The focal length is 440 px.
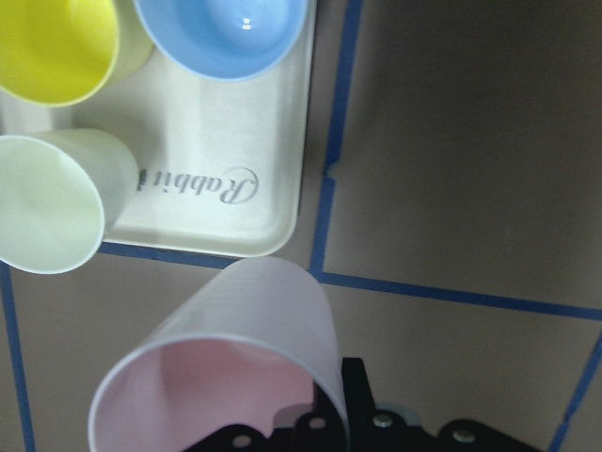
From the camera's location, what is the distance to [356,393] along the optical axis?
0.13m

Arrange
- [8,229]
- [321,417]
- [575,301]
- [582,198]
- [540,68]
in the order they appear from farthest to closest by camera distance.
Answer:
[575,301]
[582,198]
[540,68]
[8,229]
[321,417]

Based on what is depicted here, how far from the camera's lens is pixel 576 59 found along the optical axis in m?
0.28

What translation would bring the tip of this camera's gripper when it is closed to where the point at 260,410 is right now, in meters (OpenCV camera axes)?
(-0.031, 0.019, 0.023)

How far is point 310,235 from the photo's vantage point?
0.32 meters

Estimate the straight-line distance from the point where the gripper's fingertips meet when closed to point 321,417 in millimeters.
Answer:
48

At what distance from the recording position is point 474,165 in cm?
30.1

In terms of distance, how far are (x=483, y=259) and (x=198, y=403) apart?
23.9cm

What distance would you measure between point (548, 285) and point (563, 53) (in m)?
0.17

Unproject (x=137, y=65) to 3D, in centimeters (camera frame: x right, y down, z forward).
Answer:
(-9.8, -9.6, 25.7)

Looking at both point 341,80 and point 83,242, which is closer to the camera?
point 83,242

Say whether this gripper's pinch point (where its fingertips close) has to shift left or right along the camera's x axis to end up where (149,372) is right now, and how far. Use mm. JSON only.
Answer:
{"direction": "left", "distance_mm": 67}

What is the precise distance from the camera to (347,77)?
0.28m

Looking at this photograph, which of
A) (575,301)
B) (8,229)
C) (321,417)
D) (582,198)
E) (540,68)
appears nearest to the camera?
(321,417)

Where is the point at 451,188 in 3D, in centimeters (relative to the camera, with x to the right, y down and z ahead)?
(10.4, -2.8, 30.8)

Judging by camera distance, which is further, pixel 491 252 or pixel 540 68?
pixel 491 252

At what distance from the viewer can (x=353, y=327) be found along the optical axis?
353mm

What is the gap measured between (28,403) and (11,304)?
105mm

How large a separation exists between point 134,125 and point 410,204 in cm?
19.8

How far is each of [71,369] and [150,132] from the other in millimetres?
224

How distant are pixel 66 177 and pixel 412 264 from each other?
0.24 metres

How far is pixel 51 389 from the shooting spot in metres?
0.38

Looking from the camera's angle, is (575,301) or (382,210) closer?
(382,210)

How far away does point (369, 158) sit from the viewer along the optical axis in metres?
0.30

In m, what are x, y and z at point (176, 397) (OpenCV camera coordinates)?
(-0.049, 0.065, 0.168)

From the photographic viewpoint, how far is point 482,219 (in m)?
0.32

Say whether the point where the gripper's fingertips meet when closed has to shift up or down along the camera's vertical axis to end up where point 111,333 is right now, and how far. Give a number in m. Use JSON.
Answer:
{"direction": "down", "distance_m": 0.030}
